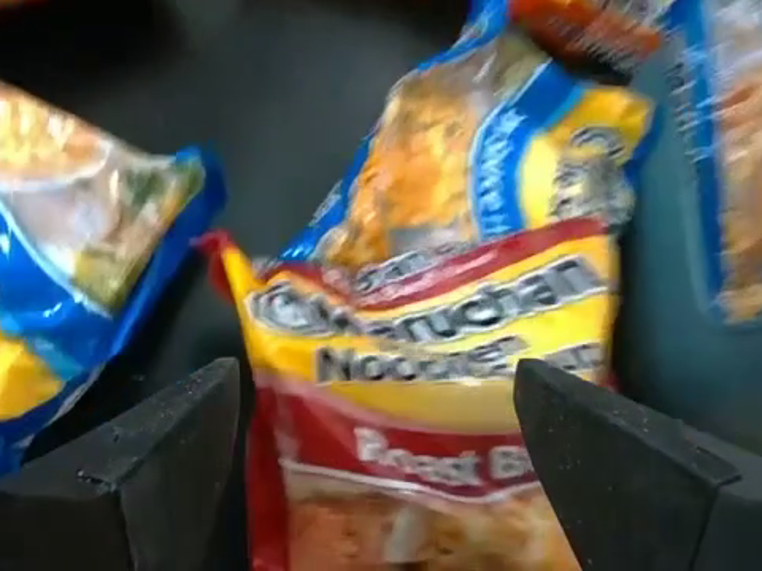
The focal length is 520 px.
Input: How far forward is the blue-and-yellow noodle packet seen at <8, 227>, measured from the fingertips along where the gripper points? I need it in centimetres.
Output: 3.7
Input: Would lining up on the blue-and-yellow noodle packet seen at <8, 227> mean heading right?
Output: nope
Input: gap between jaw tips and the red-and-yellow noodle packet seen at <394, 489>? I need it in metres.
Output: 0.024
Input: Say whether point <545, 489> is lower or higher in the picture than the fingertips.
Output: lower
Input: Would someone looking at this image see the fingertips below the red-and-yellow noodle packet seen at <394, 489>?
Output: nope
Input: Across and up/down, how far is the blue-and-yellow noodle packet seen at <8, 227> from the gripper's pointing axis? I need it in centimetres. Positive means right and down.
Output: [-9.7, -2.4]
